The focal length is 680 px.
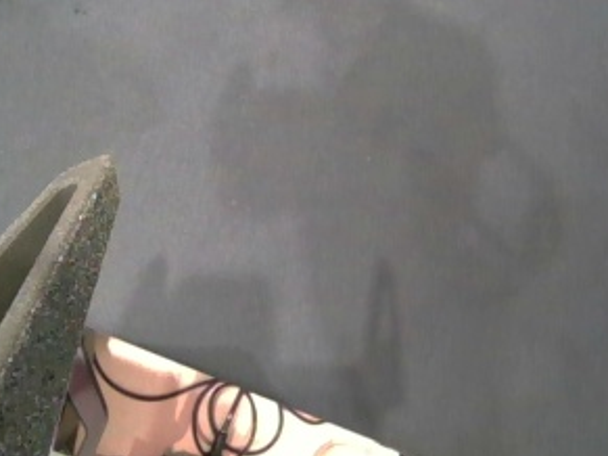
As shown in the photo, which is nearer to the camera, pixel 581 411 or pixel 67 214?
pixel 67 214

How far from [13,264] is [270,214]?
213 millimetres

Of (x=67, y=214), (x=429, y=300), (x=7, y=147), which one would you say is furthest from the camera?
(x=429, y=300)

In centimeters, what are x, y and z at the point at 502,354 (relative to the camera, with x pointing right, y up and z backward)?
(9.4, -6.0, -32.2)

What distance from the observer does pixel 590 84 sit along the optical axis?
1.083 feet

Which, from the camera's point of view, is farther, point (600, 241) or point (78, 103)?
point (600, 241)

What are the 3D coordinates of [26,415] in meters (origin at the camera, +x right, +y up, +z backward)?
(-0.035, -0.023, -0.086)

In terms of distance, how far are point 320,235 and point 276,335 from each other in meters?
0.05

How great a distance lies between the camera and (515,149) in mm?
324

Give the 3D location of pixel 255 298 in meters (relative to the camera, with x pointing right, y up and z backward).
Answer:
(-0.021, -0.031, -0.306)

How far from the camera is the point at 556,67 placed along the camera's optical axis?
1.076 feet

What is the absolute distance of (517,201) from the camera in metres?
0.32

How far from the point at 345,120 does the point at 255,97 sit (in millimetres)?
43

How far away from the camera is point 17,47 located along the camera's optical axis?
0.29m

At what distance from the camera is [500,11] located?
1.064 ft

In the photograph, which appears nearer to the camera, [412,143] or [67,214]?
[67,214]

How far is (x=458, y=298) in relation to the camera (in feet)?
1.05

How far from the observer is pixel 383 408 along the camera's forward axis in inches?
12.34

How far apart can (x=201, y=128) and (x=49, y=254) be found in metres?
0.21

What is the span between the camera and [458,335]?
319 millimetres

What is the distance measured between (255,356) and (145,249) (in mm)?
68

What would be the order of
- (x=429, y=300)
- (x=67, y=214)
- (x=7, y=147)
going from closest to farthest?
(x=67, y=214) → (x=7, y=147) → (x=429, y=300)

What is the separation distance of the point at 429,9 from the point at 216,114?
0.11 m
